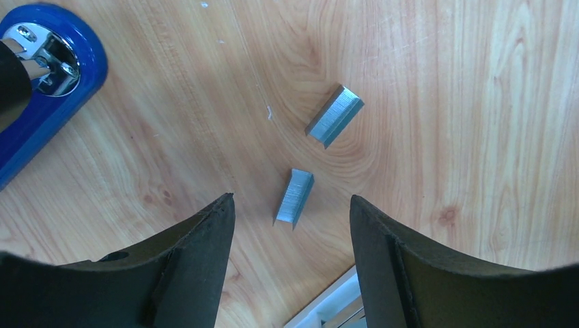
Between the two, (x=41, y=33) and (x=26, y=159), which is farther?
(x=26, y=159)

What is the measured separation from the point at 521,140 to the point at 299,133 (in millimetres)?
119

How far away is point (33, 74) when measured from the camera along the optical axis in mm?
104

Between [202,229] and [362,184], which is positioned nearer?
[202,229]

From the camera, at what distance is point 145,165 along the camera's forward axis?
0.154 meters

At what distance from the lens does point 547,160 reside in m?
0.163

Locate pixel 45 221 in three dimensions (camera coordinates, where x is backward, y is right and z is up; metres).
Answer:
(-0.168, -0.144, -0.031)

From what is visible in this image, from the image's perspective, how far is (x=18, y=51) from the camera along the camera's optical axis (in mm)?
112

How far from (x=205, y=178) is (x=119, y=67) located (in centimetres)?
6.5

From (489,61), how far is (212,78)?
0.127 meters

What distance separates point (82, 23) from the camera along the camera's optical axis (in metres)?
0.118

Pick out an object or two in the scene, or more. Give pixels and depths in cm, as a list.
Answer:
- metal plate [41, 75]: 10.9 cm

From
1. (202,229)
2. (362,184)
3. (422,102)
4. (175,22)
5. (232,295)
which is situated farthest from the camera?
(232,295)

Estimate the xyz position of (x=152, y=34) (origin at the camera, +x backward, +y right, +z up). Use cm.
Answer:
(-12.3, -6.0, 5.6)

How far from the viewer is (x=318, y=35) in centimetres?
12.7

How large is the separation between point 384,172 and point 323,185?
34mm

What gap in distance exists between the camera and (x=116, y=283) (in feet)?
0.161

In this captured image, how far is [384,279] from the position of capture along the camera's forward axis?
0.309ft
